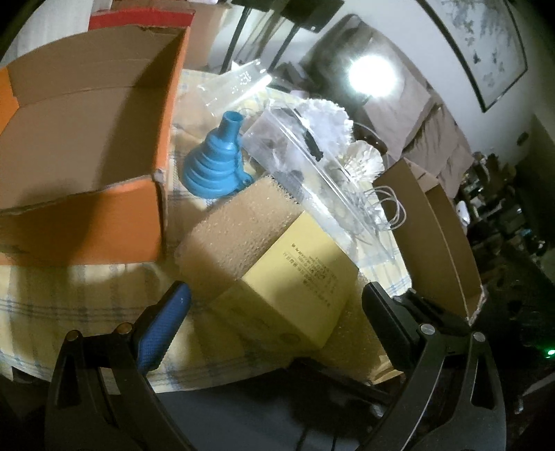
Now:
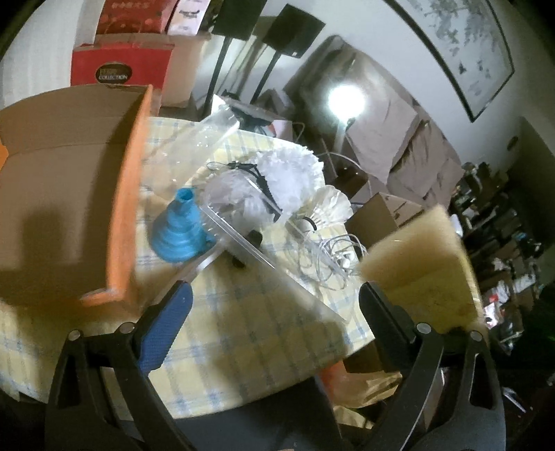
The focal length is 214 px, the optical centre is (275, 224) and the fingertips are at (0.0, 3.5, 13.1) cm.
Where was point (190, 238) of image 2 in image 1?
[231, 169]
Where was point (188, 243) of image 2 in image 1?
[228, 175]
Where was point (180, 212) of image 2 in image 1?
[226, 135]
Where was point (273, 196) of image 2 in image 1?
[314, 138]
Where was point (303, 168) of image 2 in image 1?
[336, 121]
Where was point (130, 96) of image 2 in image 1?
[163, 38]
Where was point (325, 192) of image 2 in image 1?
[358, 146]
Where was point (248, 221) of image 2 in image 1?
[289, 161]
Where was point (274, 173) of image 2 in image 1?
[312, 119]
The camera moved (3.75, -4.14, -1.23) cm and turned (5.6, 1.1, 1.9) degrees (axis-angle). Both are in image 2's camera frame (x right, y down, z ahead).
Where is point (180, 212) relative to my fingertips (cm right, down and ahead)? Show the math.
In image 1: (226, 135)
Lens distortion: too large to triangulate
Depth ≈ 16.8 cm
Right of the camera ≈ -8.1 cm
Down from the camera ≈ -1.0 cm
Offset = (right, down, depth) - fingertips = (-8.1, -1.0, 16.8) - (0.0, 3.5, 13.1) = (-8.1, -4.5, 3.7) cm
Between the fingers? no
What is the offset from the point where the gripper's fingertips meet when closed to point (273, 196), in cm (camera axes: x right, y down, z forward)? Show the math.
In image 1: (314, 138)
Lens distortion: too large to triangulate
Depth ≈ 23.8 cm
Right of the camera = (x - centre x) · depth / focal length = (273 - 275) · 23.8 / 214 = -0.2 cm
Down from the camera = (y - centre y) · depth / focal length = (196 - 224) · 23.8 / 214 = -3.1 cm
Offset = (right, down, depth) - fingertips = (-0.2, -3.1, 23.8) - (0.0, 3.5, 13.1) = (-0.2, -6.6, 10.7) cm
Between the fingers? no
